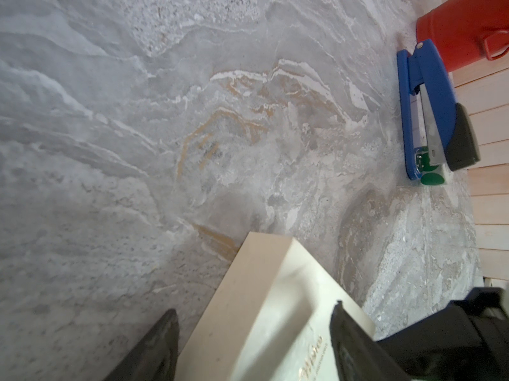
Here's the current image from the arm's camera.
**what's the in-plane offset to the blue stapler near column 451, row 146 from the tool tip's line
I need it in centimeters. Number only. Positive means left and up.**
-21.8, +2.7

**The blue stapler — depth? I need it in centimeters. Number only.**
23.6

